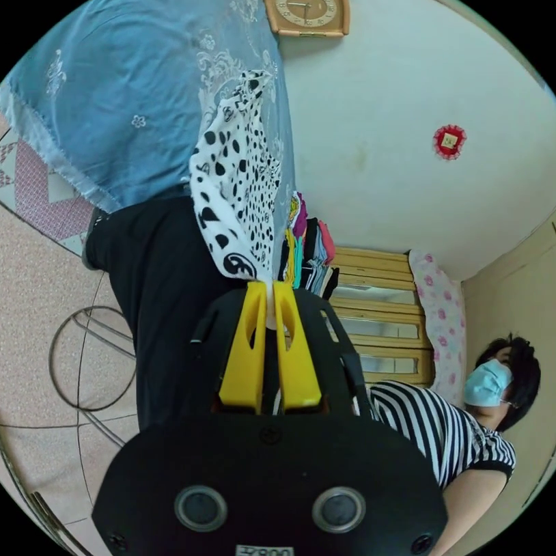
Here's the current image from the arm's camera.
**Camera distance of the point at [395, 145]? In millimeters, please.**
~1098 millimeters

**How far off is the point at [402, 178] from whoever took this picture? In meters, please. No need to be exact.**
~1.34 meters

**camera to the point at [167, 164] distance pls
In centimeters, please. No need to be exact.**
~30 centimeters

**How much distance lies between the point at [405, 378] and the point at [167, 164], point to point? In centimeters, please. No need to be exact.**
~257 centimeters

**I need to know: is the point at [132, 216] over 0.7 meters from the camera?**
No

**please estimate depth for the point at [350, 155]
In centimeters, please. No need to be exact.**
~129 centimeters

